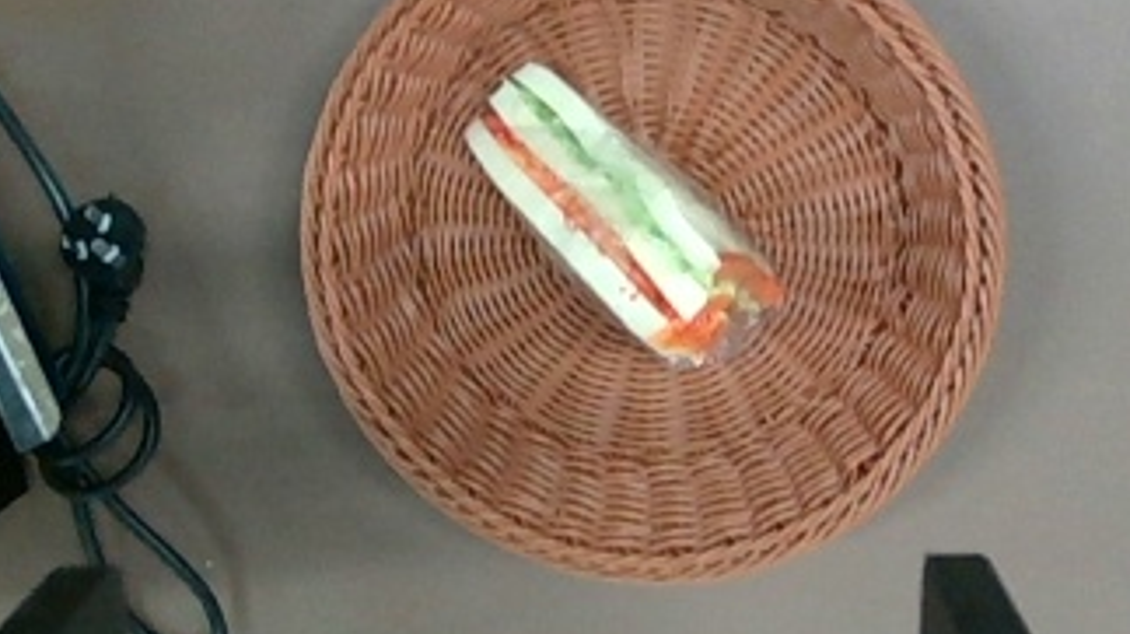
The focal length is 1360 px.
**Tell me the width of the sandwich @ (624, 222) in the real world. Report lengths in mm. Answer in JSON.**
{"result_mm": 53}

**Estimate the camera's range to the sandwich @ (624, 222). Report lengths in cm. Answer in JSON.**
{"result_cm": 53}

